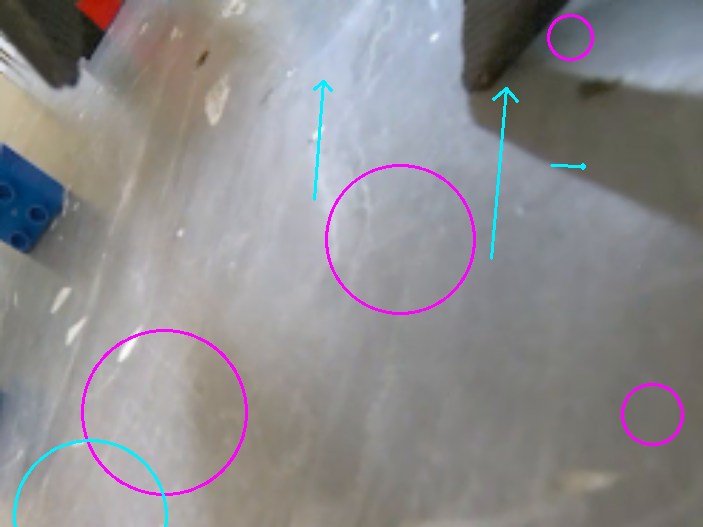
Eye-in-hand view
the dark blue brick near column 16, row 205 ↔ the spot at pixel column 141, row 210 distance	4.0 inches
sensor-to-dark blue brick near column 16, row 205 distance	9.6 inches
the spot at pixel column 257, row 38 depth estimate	7.3 inches
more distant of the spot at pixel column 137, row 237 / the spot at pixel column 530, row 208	the spot at pixel column 137, row 237
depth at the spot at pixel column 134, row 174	8.1 inches
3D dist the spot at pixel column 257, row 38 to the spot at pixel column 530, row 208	5.0 inches
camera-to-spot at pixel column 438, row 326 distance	3.3 inches
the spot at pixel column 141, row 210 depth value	7.2 inches
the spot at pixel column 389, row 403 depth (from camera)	3.2 inches
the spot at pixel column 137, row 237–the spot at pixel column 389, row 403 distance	4.8 inches
